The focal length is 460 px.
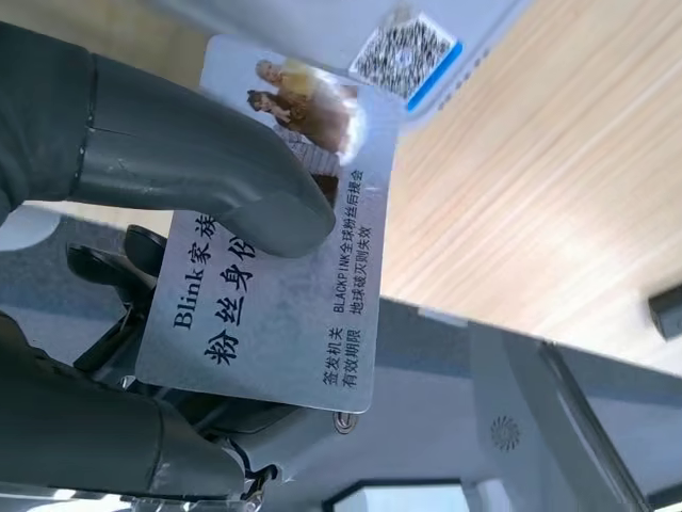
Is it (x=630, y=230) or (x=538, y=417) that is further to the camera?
(x=538, y=417)

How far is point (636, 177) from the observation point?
238 mm

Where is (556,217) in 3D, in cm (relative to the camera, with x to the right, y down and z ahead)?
(11.3, -2.0, 24.8)

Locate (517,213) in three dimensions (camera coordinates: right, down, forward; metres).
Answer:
(0.089, -0.021, 0.240)

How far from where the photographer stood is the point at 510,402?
1.354 meters

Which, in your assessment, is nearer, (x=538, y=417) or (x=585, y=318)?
(x=585, y=318)

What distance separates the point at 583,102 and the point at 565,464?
48.78 inches

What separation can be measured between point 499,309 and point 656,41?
0.169m

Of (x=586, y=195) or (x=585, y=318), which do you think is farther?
(x=585, y=318)

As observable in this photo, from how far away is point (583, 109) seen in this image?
0.200 meters

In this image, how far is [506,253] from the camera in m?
0.261

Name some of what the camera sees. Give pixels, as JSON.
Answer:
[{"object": "ID card", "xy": [297, 304]}]

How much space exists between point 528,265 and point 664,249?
9.0 cm

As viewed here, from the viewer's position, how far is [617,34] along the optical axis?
6.99 inches

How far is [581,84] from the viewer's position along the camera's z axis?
0.626 feet

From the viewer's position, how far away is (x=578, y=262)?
282mm

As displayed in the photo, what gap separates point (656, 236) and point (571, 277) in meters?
0.051

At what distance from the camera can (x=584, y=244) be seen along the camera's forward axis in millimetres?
271
